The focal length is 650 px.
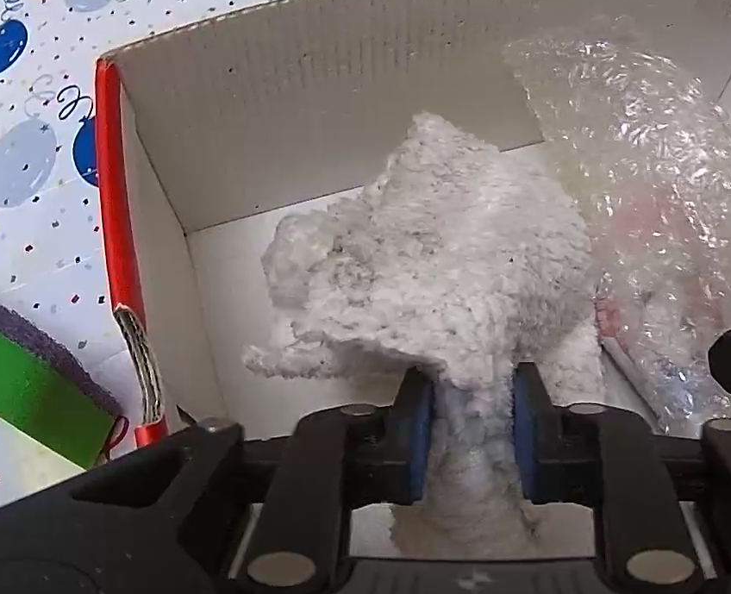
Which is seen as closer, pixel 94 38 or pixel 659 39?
pixel 659 39

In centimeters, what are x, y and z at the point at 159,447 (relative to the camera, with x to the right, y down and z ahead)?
(-3.1, 2.3, 9.2)

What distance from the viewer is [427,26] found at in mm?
201

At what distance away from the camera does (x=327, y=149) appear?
0.24 m

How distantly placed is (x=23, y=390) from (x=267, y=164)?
0.402ft

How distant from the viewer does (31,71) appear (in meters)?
0.31

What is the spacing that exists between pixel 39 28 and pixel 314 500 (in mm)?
363

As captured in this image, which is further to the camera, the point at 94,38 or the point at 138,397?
the point at 94,38

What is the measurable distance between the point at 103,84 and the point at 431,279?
0.11m

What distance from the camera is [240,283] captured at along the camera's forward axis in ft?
0.83

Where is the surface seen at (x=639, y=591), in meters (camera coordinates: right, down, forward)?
(0.026, 0.030, 0.056)

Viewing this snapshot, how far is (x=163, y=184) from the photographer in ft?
0.76

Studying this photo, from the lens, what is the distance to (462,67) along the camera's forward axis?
22.2cm

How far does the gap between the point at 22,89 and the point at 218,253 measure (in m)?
0.17

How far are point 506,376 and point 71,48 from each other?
314mm

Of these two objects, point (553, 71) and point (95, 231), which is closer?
point (553, 71)

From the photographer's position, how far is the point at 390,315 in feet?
0.43

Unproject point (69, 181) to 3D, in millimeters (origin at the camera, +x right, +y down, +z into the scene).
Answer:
(-143, -51, 282)

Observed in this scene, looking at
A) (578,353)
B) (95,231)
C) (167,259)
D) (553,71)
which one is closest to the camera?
(578,353)

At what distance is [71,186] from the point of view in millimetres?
281

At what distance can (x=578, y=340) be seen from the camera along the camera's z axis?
0.502 ft

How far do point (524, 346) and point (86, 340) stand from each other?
0.19m

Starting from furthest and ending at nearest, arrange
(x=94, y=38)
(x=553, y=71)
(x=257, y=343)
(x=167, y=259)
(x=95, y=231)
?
(x=94, y=38) > (x=95, y=231) > (x=257, y=343) > (x=553, y=71) > (x=167, y=259)
